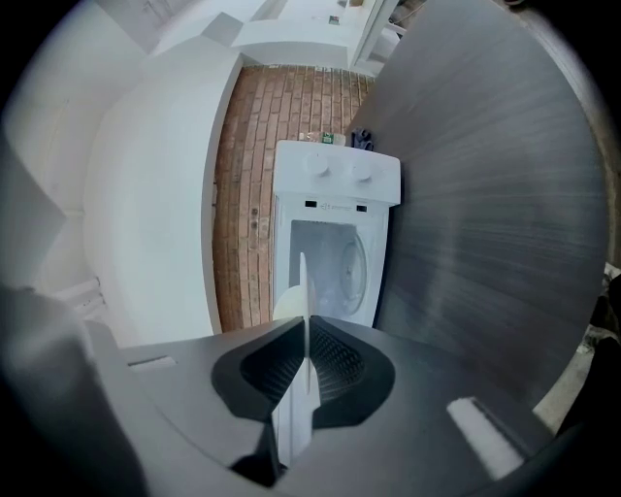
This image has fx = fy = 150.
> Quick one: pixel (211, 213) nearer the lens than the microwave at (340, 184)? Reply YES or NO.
NO
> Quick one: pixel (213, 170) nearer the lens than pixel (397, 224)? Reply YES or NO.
NO
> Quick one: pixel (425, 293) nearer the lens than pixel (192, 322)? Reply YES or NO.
YES
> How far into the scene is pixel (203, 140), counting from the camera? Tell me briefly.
Around 543 millimeters.
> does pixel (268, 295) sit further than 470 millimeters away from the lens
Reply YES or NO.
YES
